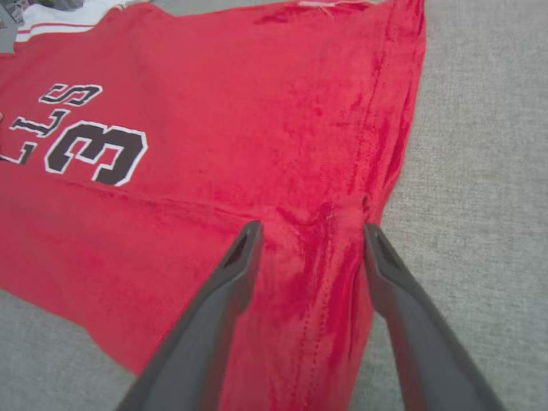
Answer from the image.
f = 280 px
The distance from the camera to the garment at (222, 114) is 171 millimeters.
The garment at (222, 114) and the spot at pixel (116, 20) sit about 184 millimeters from each other.
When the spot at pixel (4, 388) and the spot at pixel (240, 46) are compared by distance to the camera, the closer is the spot at pixel (4, 388).
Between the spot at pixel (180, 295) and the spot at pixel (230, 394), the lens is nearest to the spot at pixel (230, 394).
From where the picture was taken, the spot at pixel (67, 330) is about 148 millimeters away.
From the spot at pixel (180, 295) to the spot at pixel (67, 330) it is 68 millimeters.
